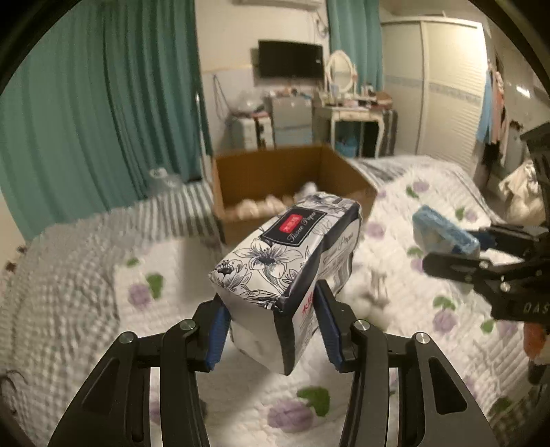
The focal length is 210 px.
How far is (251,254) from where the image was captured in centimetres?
10.0

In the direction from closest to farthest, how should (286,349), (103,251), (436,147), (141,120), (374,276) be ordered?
(286,349)
(374,276)
(103,251)
(141,120)
(436,147)

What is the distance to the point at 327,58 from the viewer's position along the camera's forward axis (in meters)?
1.672

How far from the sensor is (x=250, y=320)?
0.091m

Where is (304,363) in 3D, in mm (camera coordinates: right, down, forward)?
(34, 145, 200)

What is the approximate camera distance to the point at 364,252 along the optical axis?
12.94 inches

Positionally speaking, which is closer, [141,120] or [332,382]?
[332,382]

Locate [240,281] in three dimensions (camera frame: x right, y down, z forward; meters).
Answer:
(-0.014, 0.021, 0.089)

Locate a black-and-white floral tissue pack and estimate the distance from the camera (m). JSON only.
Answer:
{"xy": [289, 261], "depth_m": 0.096}

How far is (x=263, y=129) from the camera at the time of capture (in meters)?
1.611

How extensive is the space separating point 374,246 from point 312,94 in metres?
2.167

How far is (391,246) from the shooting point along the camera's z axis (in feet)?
1.098

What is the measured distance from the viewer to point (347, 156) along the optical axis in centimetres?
199.7

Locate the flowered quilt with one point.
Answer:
(430, 330)

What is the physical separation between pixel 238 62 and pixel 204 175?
1.185m

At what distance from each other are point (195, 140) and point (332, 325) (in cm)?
215.1

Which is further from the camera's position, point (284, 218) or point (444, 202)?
point (444, 202)

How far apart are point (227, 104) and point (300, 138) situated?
2.550 ft

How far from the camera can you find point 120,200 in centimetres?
141.3
